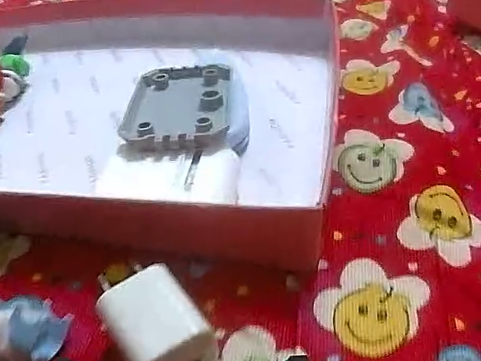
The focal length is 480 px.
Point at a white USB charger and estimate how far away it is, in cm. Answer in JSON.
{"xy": [155, 330], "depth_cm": 13.4}
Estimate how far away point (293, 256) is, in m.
0.160
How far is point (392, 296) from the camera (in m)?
0.156
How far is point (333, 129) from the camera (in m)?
0.170
